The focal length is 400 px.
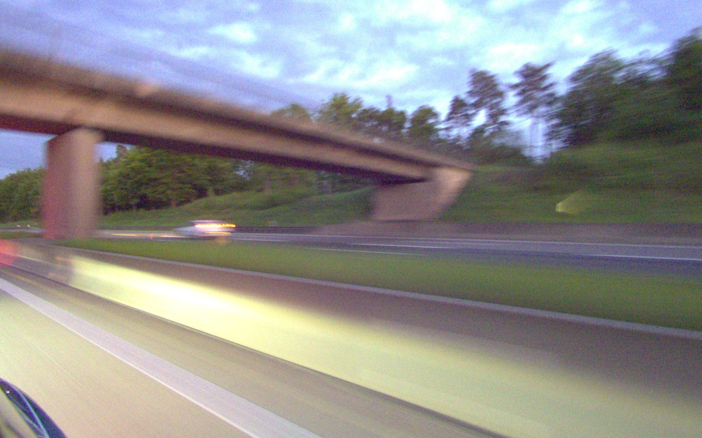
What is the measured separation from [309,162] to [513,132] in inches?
2227

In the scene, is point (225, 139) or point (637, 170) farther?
point (637, 170)

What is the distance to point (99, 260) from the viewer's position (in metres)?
8.18

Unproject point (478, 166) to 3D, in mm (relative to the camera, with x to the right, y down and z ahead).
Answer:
(11894, -4768, 37111)

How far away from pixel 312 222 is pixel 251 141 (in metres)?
21.8

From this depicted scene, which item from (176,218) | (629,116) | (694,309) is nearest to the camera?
(694,309)

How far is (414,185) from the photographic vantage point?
3312 centimetres

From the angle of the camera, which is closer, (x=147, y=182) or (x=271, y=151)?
(x=271, y=151)

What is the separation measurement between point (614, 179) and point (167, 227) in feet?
187

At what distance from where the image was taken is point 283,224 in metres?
44.2

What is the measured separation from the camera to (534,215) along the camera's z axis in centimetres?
2702

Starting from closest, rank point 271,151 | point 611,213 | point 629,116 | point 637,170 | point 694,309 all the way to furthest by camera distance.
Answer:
point 694,309, point 271,151, point 611,213, point 637,170, point 629,116

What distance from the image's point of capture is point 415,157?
28592 mm

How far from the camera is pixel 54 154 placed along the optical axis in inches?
610

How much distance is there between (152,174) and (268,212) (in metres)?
32.7

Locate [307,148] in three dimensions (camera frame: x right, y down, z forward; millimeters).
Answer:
(-2438, -3918, 22474)

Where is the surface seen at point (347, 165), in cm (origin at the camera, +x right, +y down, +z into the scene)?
(-20, -332, 2531)

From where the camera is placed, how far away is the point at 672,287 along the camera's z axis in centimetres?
295

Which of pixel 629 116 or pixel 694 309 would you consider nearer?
pixel 694 309

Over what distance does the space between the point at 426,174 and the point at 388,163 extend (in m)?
5.39

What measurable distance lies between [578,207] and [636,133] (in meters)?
16.6

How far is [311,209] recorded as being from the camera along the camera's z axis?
4531 cm

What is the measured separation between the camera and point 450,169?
33714mm
